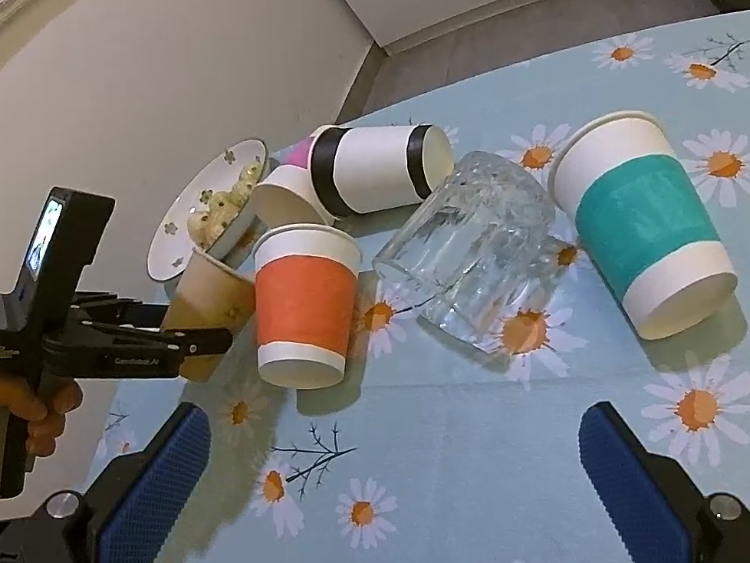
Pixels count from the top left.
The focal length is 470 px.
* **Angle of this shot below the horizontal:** 41 degrees
